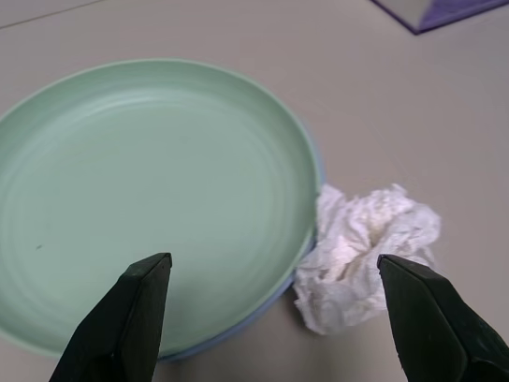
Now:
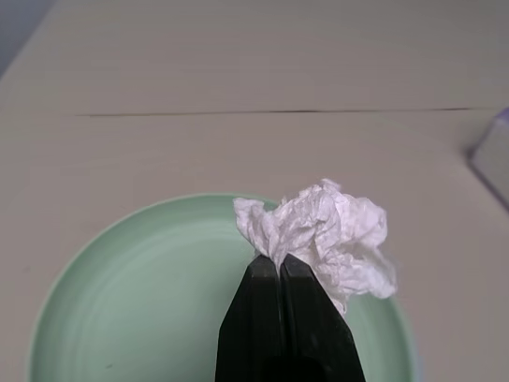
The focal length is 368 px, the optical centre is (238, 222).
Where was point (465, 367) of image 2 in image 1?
[377, 157]
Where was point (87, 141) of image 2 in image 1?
out of view
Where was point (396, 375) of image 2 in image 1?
[309, 172]
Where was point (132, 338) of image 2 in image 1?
[61, 218]
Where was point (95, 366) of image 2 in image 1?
[32, 249]
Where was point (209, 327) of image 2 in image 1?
[133, 189]
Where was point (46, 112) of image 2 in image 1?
out of view
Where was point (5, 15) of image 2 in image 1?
out of view
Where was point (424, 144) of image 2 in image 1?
out of view
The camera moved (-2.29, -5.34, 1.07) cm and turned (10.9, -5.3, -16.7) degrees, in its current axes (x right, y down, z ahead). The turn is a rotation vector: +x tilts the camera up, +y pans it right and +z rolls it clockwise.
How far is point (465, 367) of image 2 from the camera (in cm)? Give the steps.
Same point in image 1: (377, 157)
Lens distortion: small
Corrected for the turn = (377, 157) rotated by (-10.9, 5.3, 16.7) degrees = (419, 275)
Parallax in y = 275 − 367 = -92 px
Pixels from centre = 275 − 222 = 53 px
Depth = (focal length × move down − pixels from centre × move ahead) ÷ parallax = (368 × (-5.34) − 53 × 1.07) ÷ (-92) = (-1965.12 − 56.71) ÷ (-92) = -2021.83 ÷ (-92) = 22.0 cm
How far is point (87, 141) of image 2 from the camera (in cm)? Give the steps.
Same point in image 1: out of view, so can't triangulate
Depth by eye ≈ 34.8 cm
